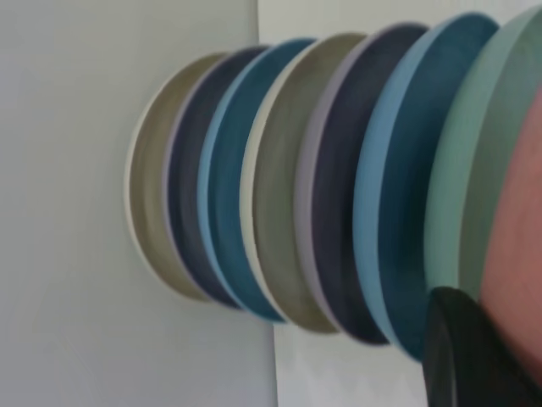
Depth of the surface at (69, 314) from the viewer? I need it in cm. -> I'd say 41.0 cm.
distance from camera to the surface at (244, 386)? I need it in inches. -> Its depth is about 21.1 in.
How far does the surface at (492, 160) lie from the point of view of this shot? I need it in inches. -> 8.4 in.
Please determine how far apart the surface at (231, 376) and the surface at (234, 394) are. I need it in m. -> My estimate is 0.020 m.
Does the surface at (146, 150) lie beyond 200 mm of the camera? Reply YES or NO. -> YES
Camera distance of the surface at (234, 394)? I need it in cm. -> Roughly 52.7 cm from the viewpoint.
